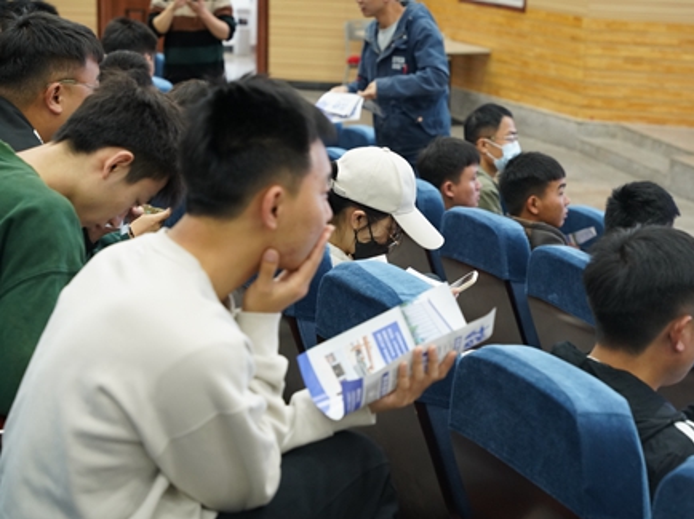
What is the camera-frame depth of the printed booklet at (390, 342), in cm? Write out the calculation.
Opposite edges: (313, 402), (495, 309)
Actual size across the line of sight ≈ 28.9 cm
Apparent size = √((495 − 313)² + (402 − 309)²) = 204 px
Focal length ≈ 1490 px
Depth = focal length × actual size ÷ apparent size = 1490 × 28.9 ÷ 204 = 211.1 cm
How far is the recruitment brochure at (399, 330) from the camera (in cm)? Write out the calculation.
Opposite edges: (313, 401), (495, 309)
Actual size across the line of sight ≈ 28.8 cm
Apparent size = √((495 − 313)² + (401 − 309)²) = 204 px
Depth = focal length × actual size ÷ apparent size = 1490 × 28.8 ÷ 204 = 210.4 cm
